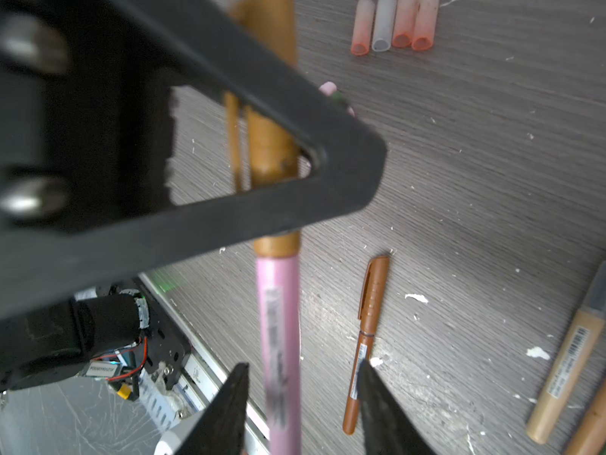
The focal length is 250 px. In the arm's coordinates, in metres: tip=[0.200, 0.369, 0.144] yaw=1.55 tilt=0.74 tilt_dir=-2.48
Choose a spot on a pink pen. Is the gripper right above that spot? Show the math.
Pink pen: at (277, 315)
Where the gripper would land: (303, 375)
Offset right in the image ≈ 0.009 m, ignoring height (the point only appears left of the landing spot because of the viewpoint)
Offset up in the image ≈ 0.027 m
Image right, in the arm's axes = (cos(yaw), sin(yaw)) = (cos(1.55), sin(1.55)) = (0.021, 1.000)
Image up, in the arm's axes = (-sin(yaw), cos(yaw)) = (-1.000, 0.021)
Move = offset right · image right + offset up · image up = 0.009 · (0.021, 1.000) + 0.027 · (-1.000, 0.021) = (-0.027, 0.010) m
Target = tip + move = (0.200, 0.369) + (-0.027, 0.010) = (0.173, 0.379) m
Length of the move = √((-0.027)² + 0.010²) = 0.029 m
Lined up (within 0.02 m)? 0.029 ≥ 0.02, so no
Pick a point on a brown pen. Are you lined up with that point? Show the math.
Brown pen: at (366, 342)
Where the gripper would land: (303, 375)
Offset right in the image ≈ -0.009 m, ignoring height (the point only appears right of the landing spot because of the viewpoint)
Offset up in the image ≈ -0.023 m, ignoring height (the point only appears above the landing spot because of the viewpoint)
Image right, in the arm's axes = (cos(yaw), sin(yaw)) = (cos(1.55), sin(1.55)) = (0.021, 1.000)
Image up, in the arm's axes = (-sin(yaw), cos(yaw)) = (-1.000, 0.021)
Move = offset right · image right + offset up · image up = -0.009 · (0.021, 1.000) + (-0.023) · (-1.000, 0.021) = (0.023, -0.009) m
Target = tip + move = (0.200, 0.369) + (0.023, -0.009) = (0.223, 0.360) m
Length of the move = √(0.023² + (-0.009)²) = 0.025 m
Lined up (within 0.02 m)? 0.025 ≥ 0.02, so no
